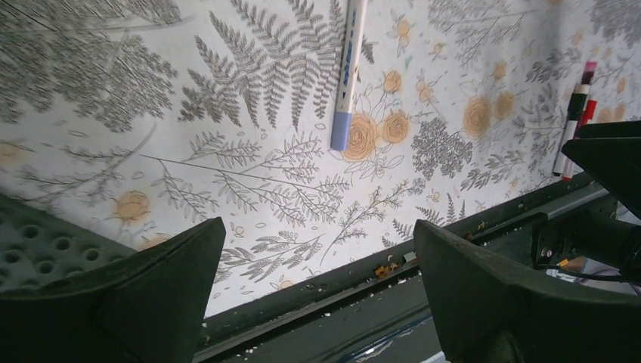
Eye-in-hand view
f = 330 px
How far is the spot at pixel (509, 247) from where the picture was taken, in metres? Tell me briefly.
Approximately 0.412 metres.
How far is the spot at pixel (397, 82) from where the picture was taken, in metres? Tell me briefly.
Approximately 0.280 metres.
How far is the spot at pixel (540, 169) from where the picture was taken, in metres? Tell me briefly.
Approximately 0.406 metres.
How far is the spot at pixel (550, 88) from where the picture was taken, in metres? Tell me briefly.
Approximately 0.380 metres.
